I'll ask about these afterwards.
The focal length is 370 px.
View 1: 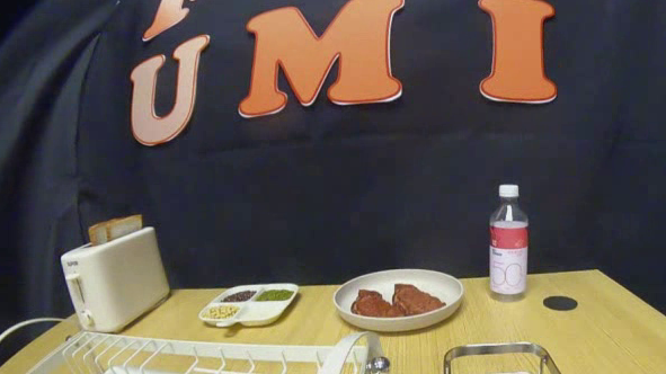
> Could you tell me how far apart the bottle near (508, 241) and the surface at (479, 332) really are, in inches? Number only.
6.7
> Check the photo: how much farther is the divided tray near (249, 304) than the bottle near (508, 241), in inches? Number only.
3.2
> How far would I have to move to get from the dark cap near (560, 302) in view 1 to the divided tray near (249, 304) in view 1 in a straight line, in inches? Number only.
18.9
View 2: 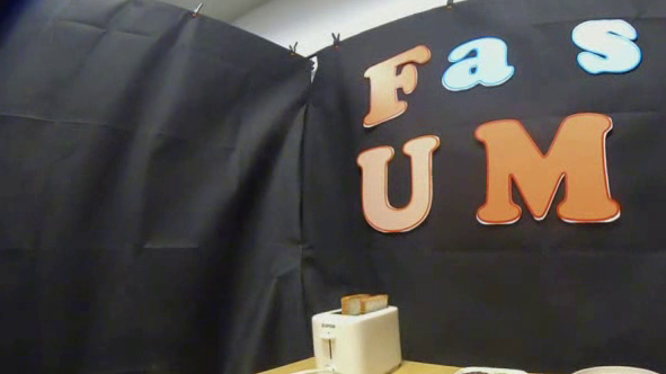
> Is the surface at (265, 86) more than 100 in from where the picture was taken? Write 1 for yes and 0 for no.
0
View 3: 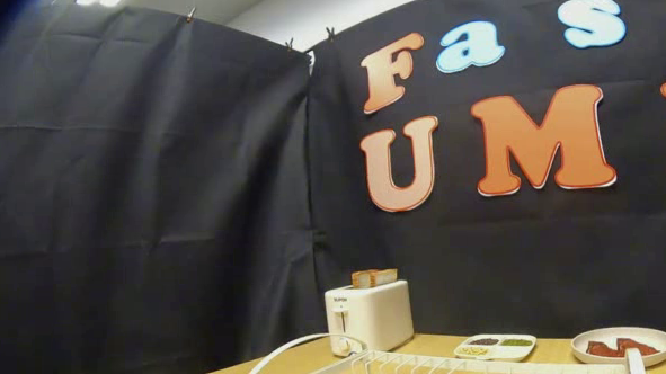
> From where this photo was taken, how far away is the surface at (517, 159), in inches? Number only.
32.5
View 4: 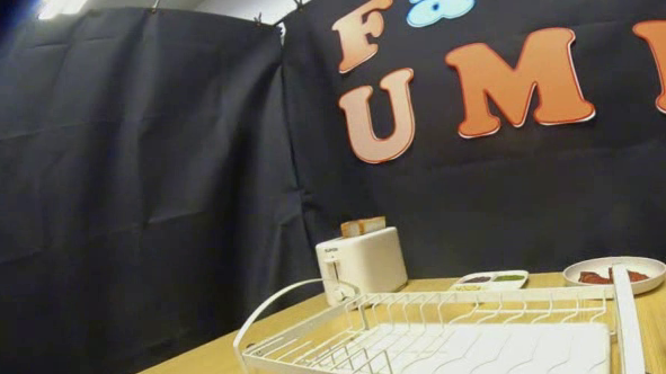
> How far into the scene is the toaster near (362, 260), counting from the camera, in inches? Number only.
27.5
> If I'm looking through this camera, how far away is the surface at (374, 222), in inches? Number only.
32.0
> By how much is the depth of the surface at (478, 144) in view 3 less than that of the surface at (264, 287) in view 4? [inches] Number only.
10.3
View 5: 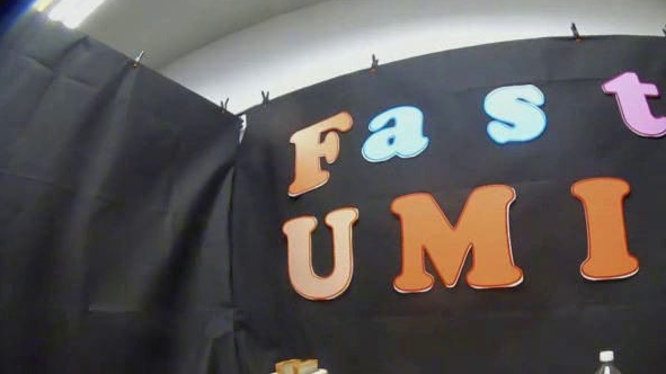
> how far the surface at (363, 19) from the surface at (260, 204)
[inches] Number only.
48.9
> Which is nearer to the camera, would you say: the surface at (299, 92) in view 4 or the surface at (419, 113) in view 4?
surface at (419, 113) in view 4
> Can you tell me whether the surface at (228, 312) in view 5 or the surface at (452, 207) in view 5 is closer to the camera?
surface at (452, 207) in view 5
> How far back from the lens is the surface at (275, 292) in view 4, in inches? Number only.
46.1
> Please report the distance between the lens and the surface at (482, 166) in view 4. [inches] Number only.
33.9
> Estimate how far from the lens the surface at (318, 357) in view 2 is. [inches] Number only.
24.7
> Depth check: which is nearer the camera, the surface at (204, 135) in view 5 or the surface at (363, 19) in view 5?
surface at (204, 135) in view 5
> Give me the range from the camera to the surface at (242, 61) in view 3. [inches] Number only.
53.2
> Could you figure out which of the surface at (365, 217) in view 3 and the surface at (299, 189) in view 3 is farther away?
surface at (299, 189) in view 3
